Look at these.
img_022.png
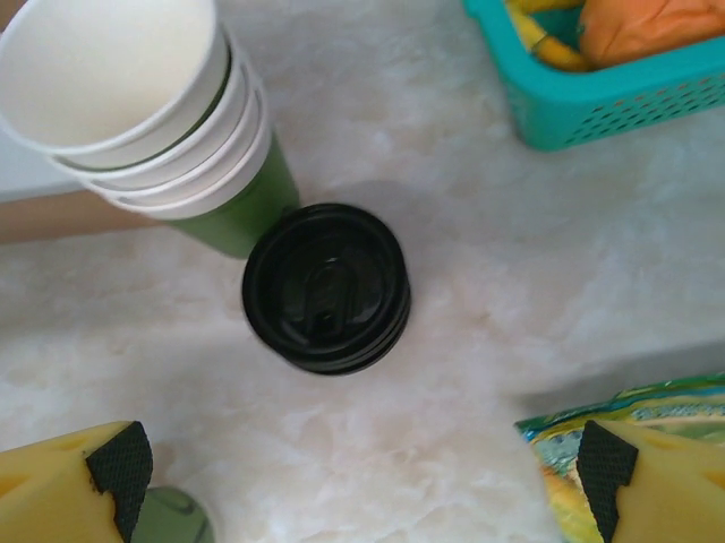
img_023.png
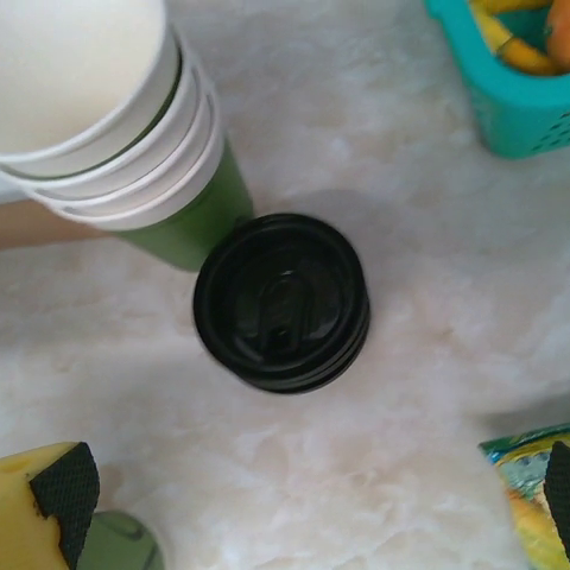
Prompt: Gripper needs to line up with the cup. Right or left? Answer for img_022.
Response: left

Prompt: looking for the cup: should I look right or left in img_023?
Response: left

